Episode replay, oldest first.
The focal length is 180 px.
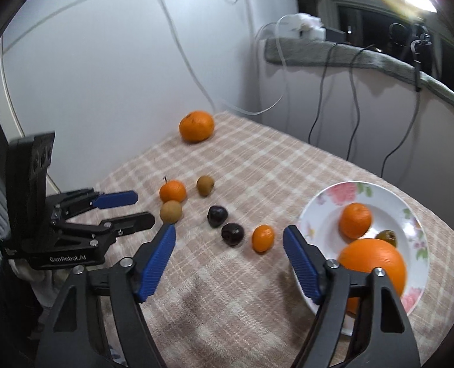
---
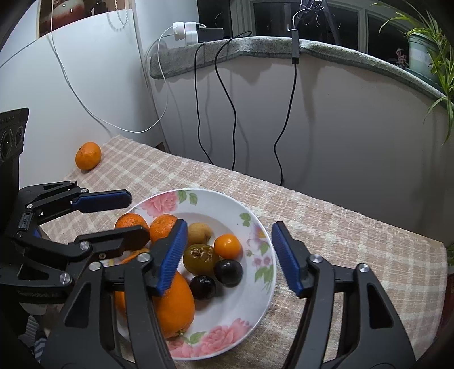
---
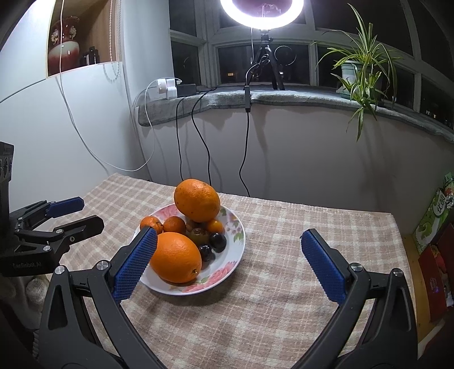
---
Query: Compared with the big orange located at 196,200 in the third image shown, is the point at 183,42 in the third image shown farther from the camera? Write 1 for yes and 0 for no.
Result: 1
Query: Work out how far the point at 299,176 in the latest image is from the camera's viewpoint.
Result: approx. 47.2 centimeters
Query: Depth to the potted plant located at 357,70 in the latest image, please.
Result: approx. 23.3 centimeters
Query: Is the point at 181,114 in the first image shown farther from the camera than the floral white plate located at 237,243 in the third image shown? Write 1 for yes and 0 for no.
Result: 1
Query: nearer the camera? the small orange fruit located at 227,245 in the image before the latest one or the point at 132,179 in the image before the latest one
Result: the small orange fruit located at 227,245 in the image before the latest one
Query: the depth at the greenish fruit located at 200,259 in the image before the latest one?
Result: approx. 13.5 centimeters
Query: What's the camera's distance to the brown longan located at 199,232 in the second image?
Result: approx. 16.1 centimeters
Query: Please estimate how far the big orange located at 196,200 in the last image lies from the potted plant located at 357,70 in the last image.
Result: approx. 39.9 centimeters
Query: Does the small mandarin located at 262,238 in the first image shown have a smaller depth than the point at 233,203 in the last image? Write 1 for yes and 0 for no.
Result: 1
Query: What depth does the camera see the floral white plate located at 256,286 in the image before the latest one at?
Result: approx. 11.9 centimeters
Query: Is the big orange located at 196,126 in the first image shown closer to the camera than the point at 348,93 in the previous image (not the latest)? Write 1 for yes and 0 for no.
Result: 0
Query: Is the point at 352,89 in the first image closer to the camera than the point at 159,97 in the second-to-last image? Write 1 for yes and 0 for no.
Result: 1
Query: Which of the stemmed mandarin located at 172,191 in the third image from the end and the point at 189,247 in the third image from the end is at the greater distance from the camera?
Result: the stemmed mandarin located at 172,191 in the third image from the end
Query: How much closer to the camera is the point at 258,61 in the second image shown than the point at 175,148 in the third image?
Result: 29.9 centimeters
